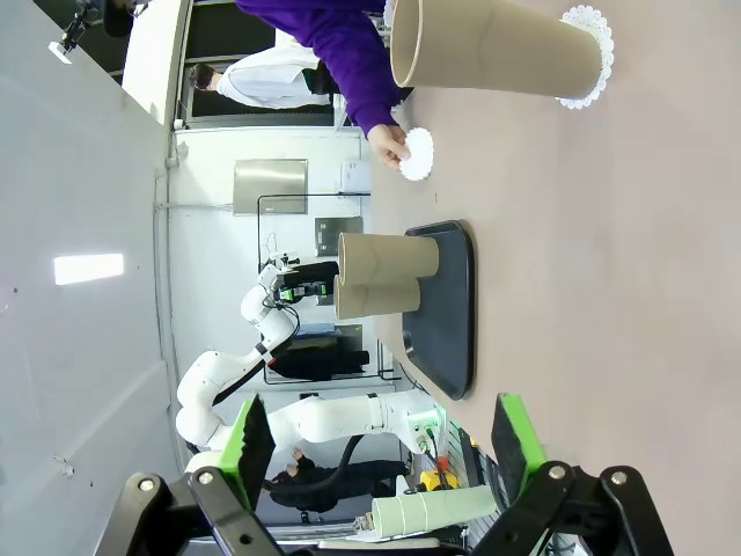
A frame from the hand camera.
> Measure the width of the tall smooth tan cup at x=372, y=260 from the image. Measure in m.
0.078 m
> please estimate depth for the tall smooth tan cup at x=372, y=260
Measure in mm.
Approximately 649 mm.
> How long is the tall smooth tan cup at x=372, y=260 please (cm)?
It's about 16.0 cm long.
